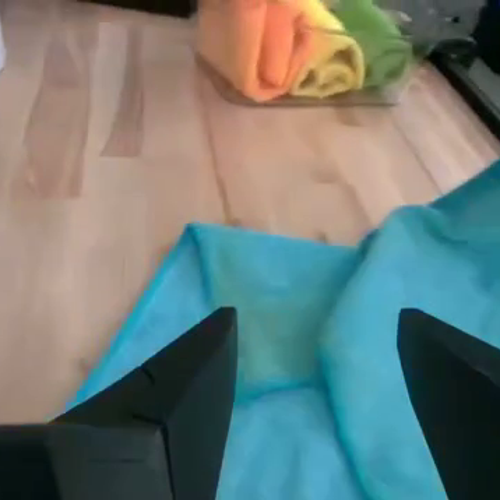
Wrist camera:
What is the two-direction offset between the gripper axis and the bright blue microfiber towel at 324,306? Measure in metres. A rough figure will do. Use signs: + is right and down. (0.01, 0.08)
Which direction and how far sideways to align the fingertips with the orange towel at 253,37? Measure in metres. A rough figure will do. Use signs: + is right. -0.04
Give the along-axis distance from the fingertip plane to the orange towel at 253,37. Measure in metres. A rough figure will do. 0.35
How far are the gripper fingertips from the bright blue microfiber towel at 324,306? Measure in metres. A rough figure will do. 0.19
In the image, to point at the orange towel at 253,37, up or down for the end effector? up
